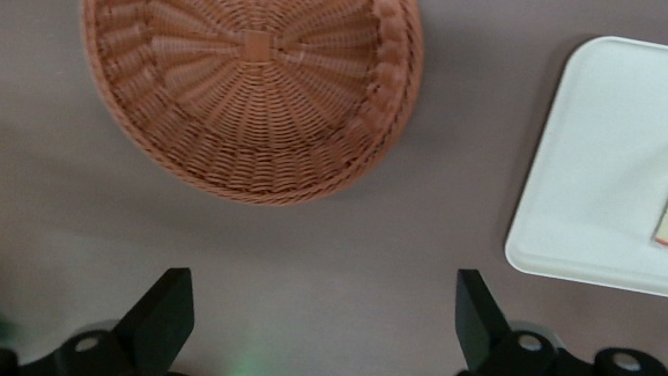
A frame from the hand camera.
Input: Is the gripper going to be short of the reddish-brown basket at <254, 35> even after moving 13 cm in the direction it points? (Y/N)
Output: Y.
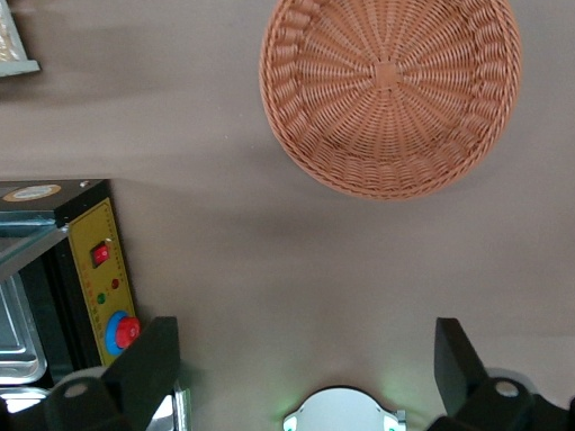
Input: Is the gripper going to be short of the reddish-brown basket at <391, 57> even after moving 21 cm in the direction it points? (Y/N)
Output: Y.
